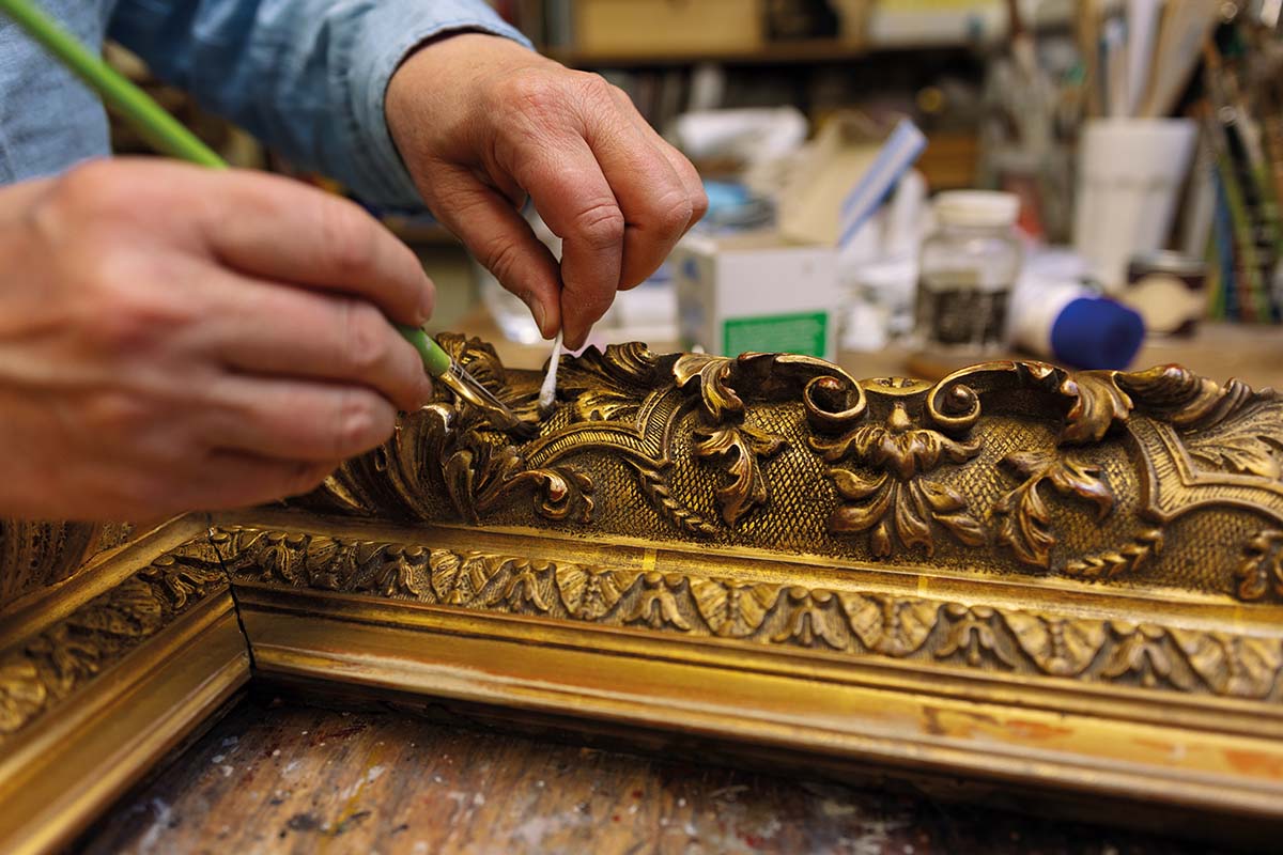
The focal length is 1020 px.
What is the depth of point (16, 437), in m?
0.290
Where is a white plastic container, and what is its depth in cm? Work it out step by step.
Location: (1128, 190)
Opposite edges: (1098, 278), (1153, 120)
Apparent size = √((1153 − 1098)² + (278 − 120)²) = 167 px
Actual size ≈ 13.3 cm
Distance from the camera = focal length × actual size ÷ apparent size = 1020 × 13.3 ÷ 167 = 81.2 cm
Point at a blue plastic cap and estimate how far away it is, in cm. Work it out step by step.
Location: (1097, 335)
Opposite edges: (1051, 335), (1143, 333)
Apparent size = √((1143 − 1051)² + (335 − 333)²) = 92 px
Actual size ≈ 5.4 cm
Distance from the camera = focal length × actual size ÷ apparent size = 1020 × 5.4 ÷ 92 = 59.9 cm
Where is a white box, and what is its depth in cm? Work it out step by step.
Location: (757, 295)
Opposite edges: (678, 283), (838, 307)
Apparent size = √((838 − 678)² + (307 − 283)²) = 162 px
Actual size ≈ 9.5 cm
Distance from the camera = focal length × actual size ÷ apparent size = 1020 × 9.5 ÷ 162 = 59.8 cm
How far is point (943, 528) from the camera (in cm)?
36.0
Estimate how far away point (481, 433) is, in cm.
39.8
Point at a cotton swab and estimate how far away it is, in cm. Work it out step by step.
Location: (551, 381)
Opposite edges: (543, 416), (558, 332)
Apparent size = √((558 − 543)² + (416 − 332)²) = 85 px
Actual size ≈ 3.3 cm
Distance from the camera = focal length × actual size ÷ apparent size = 1020 × 3.3 ÷ 85 = 39.6 cm
